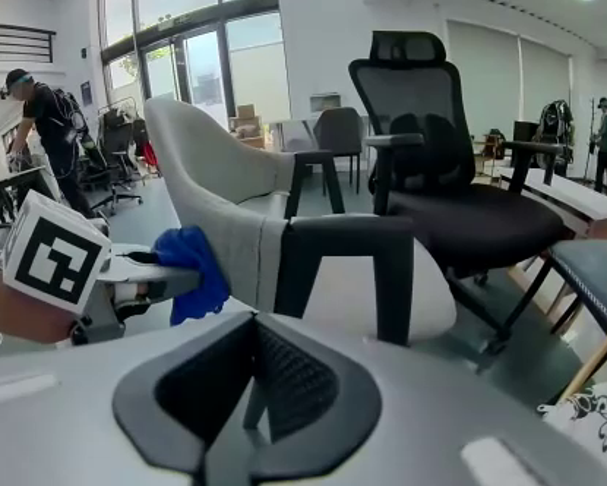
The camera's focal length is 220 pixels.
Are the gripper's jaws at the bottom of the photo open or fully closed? Open
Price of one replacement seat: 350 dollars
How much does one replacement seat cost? One replacement seat costs 350 dollars.
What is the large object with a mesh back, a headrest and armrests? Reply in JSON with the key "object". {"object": "office chair"}
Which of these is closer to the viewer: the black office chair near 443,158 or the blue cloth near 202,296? blue cloth
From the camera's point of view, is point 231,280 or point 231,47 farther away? point 231,47
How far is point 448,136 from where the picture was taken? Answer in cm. 78.6
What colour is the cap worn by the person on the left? Black
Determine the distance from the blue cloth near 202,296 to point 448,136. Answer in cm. 101.8
